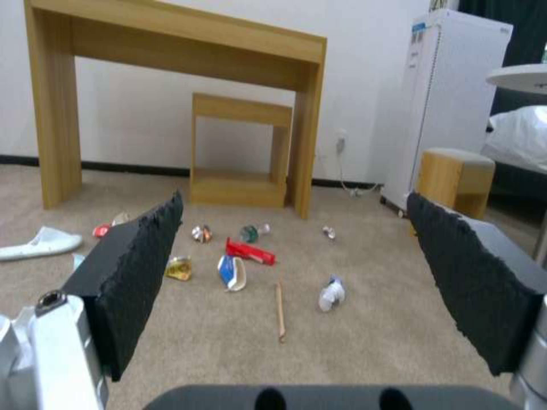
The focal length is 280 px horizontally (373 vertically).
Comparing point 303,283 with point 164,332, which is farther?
point 303,283

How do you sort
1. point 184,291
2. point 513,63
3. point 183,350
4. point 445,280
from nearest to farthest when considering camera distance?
point 445,280, point 183,350, point 184,291, point 513,63

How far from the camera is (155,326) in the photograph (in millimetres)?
777

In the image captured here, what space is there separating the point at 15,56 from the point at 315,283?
2008 millimetres

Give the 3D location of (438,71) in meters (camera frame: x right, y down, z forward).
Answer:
(1.016, -0.624, 1.667)

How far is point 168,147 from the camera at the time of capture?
1925 mm

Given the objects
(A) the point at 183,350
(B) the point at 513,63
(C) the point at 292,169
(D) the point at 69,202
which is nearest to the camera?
(A) the point at 183,350

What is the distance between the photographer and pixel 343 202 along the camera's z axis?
1999mm

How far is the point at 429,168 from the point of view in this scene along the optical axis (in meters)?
1.530

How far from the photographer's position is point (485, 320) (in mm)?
89

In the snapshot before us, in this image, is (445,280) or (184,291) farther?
(184,291)

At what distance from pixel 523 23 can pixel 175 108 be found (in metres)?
3.043

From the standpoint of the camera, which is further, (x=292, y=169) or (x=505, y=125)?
(x=505, y=125)

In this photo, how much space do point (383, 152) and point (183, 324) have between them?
6.742ft

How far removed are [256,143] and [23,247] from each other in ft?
4.627

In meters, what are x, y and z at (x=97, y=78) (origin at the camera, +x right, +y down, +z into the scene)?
(-1.141, -0.616, 1.742)

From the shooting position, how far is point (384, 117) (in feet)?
7.478

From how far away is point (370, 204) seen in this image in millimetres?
2039

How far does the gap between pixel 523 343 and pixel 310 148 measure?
1474 mm

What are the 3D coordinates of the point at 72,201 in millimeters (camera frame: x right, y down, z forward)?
(-1040, -17, 1388)

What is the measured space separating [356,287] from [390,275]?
0.220 metres

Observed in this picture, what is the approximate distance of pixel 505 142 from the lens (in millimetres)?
2258

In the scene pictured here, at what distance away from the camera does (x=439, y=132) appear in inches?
69.34
